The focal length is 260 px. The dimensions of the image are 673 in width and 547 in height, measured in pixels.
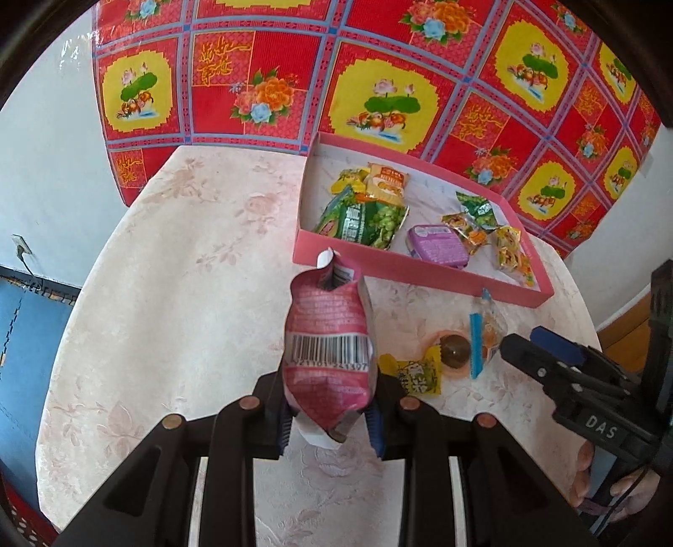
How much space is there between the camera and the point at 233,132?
0.261 metres

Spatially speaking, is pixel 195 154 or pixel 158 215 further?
pixel 195 154

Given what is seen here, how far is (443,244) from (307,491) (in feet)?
0.735

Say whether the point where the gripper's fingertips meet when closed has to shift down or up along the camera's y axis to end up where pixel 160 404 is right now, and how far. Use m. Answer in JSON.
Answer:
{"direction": "down", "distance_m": 0.035}

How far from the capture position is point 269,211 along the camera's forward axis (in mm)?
221

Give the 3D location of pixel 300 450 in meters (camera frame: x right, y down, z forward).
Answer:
(-0.015, 0.094, 0.126)

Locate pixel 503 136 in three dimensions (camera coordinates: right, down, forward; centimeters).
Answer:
(23.5, -19.9, 24.2)

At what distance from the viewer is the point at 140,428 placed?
10.4 centimetres

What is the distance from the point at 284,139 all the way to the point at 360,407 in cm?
30.2

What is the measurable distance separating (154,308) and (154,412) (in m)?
0.069

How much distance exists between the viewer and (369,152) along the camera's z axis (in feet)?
0.948

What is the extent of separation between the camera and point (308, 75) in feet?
0.677

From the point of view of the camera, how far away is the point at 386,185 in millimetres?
243

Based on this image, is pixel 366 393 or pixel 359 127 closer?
pixel 366 393

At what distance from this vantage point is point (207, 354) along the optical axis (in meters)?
0.143

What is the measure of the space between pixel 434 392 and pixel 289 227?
17.3 centimetres

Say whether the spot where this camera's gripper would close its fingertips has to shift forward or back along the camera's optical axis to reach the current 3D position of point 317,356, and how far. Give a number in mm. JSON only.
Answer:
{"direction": "back", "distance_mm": 48}

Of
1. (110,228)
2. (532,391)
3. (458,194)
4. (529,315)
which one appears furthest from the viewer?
(110,228)

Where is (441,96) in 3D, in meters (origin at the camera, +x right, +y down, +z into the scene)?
(0.131, -0.218, 0.217)

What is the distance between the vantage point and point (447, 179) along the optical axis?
1.020 ft

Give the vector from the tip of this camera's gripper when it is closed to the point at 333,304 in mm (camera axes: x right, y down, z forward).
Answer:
(2, -28, -43)

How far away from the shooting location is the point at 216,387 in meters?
0.134

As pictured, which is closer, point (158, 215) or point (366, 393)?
point (366, 393)

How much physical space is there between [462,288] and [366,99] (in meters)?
0.226

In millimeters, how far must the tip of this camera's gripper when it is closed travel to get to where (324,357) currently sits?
50

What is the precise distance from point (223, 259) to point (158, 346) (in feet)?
0.265

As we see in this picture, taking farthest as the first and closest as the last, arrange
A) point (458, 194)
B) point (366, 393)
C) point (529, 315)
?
point (458, 194) → point (529, 315) → point (366, 393)
